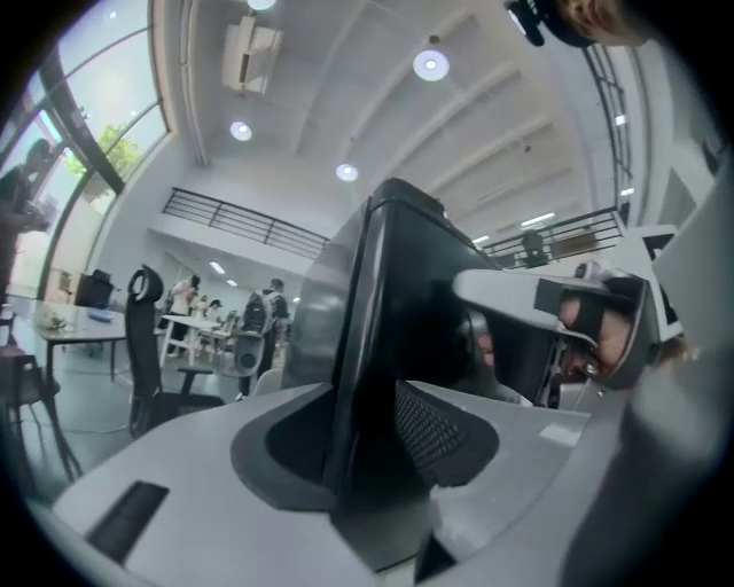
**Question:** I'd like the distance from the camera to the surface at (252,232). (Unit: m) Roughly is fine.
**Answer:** The depth is 3.88 meters.

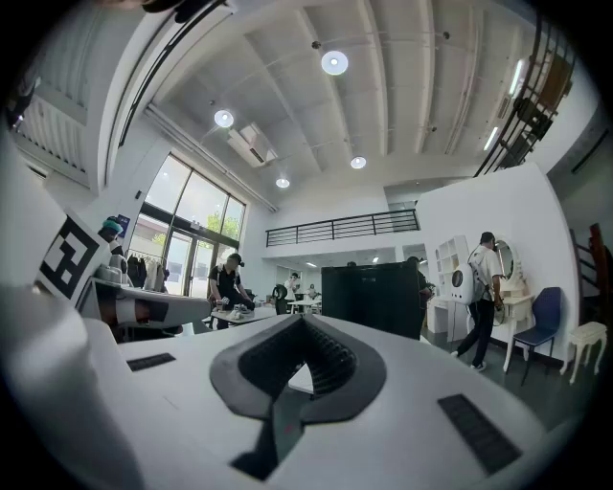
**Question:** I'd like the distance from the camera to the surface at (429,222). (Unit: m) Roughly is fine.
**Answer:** The depth is 3.30 meters.

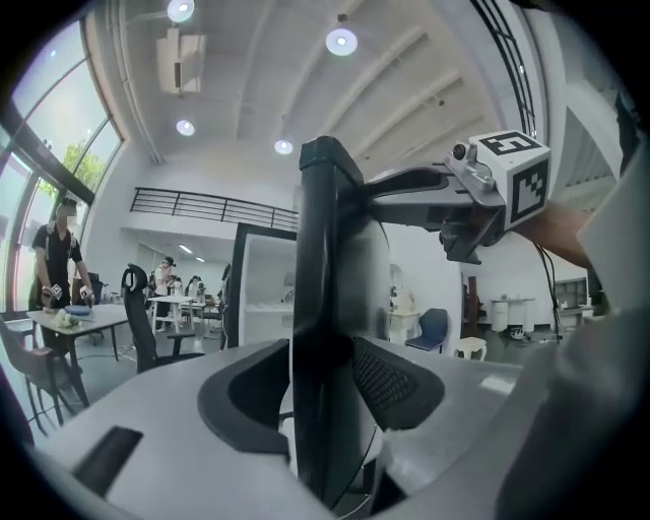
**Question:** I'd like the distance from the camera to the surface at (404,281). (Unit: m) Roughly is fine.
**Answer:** The depth is 2.33 meters.

